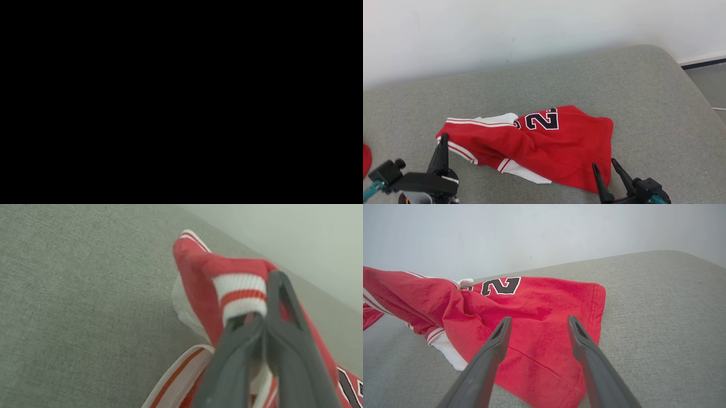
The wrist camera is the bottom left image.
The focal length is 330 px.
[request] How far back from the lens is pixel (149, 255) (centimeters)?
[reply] Roughly 32.0 cm from the viewpoint.
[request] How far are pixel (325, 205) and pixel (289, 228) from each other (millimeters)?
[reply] About 81 mm apart.
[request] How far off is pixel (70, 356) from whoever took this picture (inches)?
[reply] About 8.6 in.
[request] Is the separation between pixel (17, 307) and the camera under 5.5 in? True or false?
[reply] False.
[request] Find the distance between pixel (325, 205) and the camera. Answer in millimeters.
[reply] Roughly 551 mm from the viewpoint.
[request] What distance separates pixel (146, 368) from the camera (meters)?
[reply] About 0.242 m from the camera.
